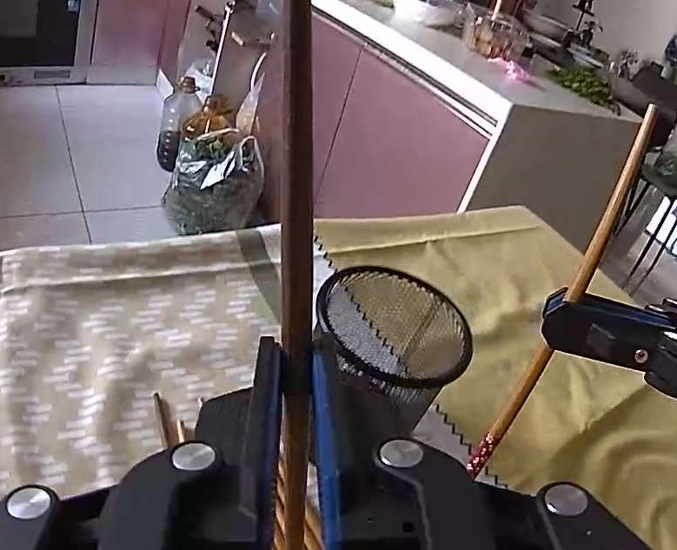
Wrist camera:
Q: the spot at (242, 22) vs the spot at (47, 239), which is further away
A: the spot at (242, 22)
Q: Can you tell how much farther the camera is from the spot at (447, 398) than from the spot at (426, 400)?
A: 0.11 meters
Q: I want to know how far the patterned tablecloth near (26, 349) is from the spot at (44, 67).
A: 2.28 meters
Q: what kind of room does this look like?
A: a home kitchen
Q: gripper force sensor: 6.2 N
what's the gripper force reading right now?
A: 6.2 N
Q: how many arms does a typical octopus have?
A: eight arms
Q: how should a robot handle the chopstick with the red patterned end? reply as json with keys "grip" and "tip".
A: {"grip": "pinch it gently near the middle", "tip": "keep it steady so it doesn't twist or slip out"}
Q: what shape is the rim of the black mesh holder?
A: the rim is round.
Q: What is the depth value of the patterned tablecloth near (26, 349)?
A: 0.29 meters
